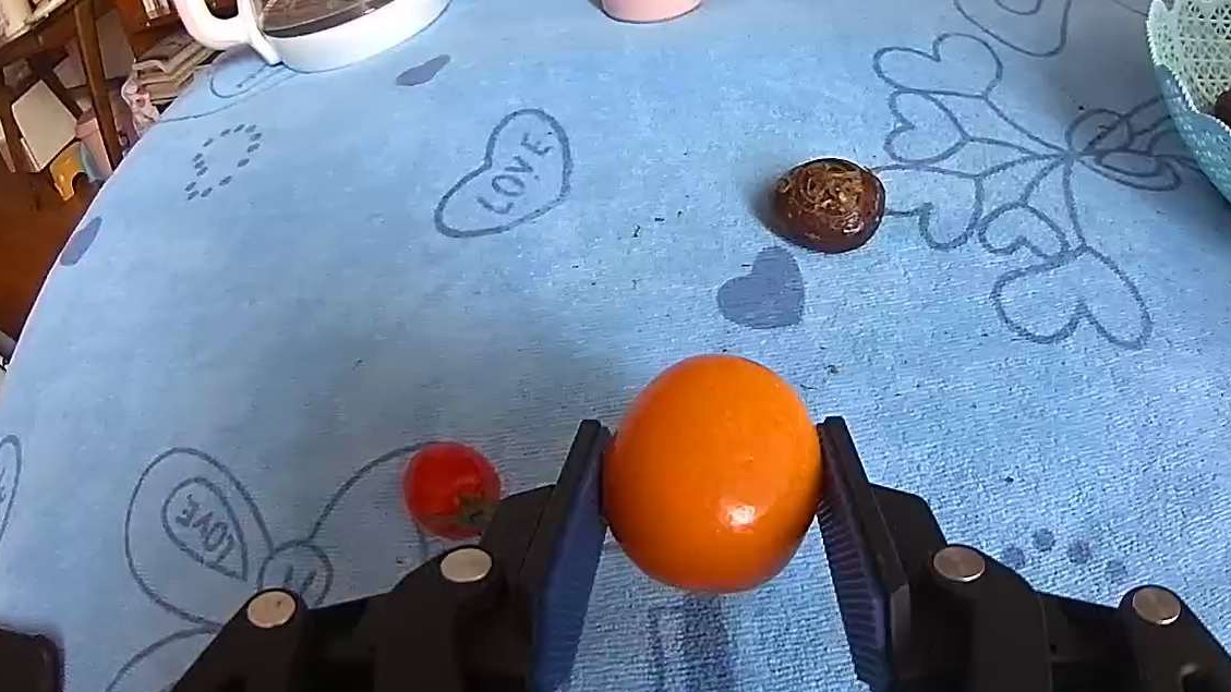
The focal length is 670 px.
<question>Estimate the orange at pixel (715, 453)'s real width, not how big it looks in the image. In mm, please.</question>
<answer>Around 34 millimeters, I'd say.</answer>
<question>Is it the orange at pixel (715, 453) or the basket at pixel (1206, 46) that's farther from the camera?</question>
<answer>Farther: the basket</answer>
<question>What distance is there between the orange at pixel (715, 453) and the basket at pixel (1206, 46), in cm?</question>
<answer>Best guess: 37.5 centimeters.</answer>
